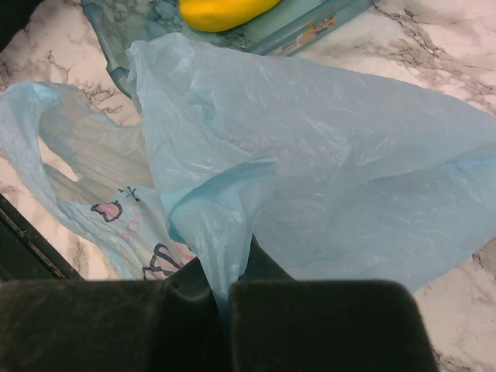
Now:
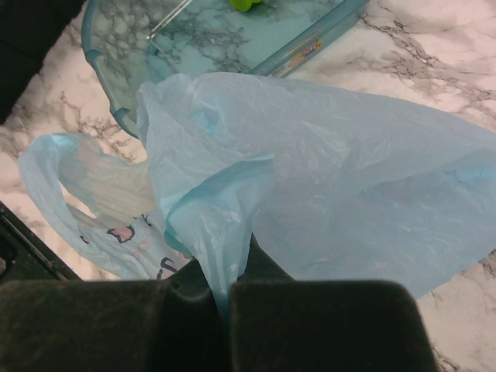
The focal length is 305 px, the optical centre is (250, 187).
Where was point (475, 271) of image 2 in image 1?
[465, 262]
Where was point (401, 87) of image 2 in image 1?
[407, 76]
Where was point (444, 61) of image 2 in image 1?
[450, 53]
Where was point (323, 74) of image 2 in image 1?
[329, 56]
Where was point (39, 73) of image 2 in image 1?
[24, 28]
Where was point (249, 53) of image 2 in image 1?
[254, 27]
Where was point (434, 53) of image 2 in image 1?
[441, 45]
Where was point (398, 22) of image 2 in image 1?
[408, 11]
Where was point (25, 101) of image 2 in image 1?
[7, 57]
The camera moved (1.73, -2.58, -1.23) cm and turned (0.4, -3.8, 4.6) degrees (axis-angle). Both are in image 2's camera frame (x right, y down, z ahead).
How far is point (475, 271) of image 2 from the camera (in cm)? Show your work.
Match in image 1: (465, 262)
Lens distortion: small
With the camera's turn undone = (465, 262) rotated by (-0.4, 3.8, -4.6) degrees = (503, 249)
Parallax in x = 503 - 475 = 28 px
Pixels from centre = 503 - 250 = 253 px
Depth = (focal length × move right - pixels from centre × move ahead) / parallax = (305 × 1.73 - 253 × (-1.23)) / 28 = (527.65 - (-311.19)) / 28 = 838.84 / 28 = 30.0 cm
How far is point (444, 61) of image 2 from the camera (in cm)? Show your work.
Match in image 1: (450, 53)
Lens distortion: small
With the camera's turn undone = (450, 53) rotated by (-0.4, 3.8, -4.6) degrees = (467, 32)
Parallax in y = 32 - 61 = -29 px
Pixels from centre = 32 - 187 = -155 px
Depth = (focal length × move down - pixels from centre × move ahead) / parallax = (305 × (-2.58) - (-155) × (-1.23)) / (-29) = (-786.9 - 190.65) / (-29) = -977.55 / (-29) = 33.7 cm
